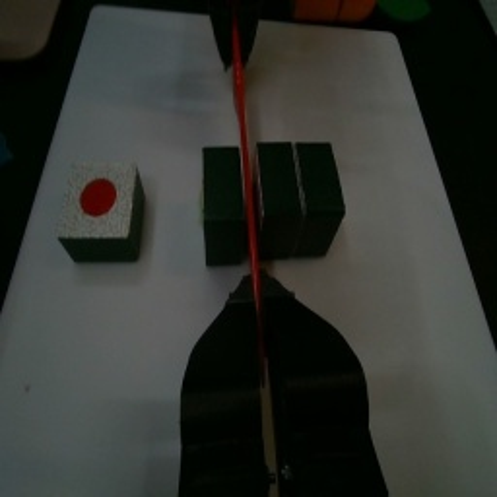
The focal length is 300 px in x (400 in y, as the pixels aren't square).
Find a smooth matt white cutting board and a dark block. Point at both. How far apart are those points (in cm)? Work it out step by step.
Smooth matt white cutting board: pixel (94, 358), depth ≈ 15.4 cm
Dark block: pixel (226, 237), depth ≈ 15.3 cm
Difference across the image ≈ 8.3 cm
Depth difference = 15.4 − 15.3 = 0.1 cm
Distance = √(difference across the image² + depth difference²) = √(8.3² + 0.1²) = 8.3 cm
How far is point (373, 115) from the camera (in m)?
0.235
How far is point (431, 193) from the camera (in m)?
0.212
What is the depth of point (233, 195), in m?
0.147
